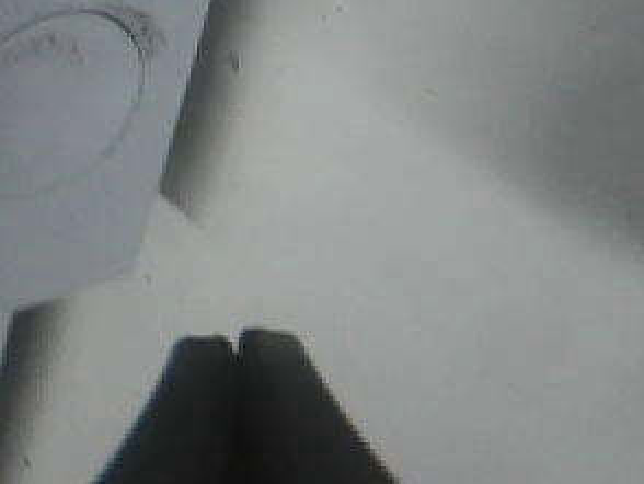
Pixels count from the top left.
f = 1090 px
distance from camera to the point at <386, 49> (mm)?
About 181 millimeters.
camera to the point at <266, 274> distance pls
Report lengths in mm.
About 215 millimeters.
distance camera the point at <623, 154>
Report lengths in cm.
About 15.6 centimeters.
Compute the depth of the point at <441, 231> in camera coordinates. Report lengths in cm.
About 18.2 centimeters.
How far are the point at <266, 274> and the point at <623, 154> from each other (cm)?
About 8.1 centimeters.
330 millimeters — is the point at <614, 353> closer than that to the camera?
Yes.
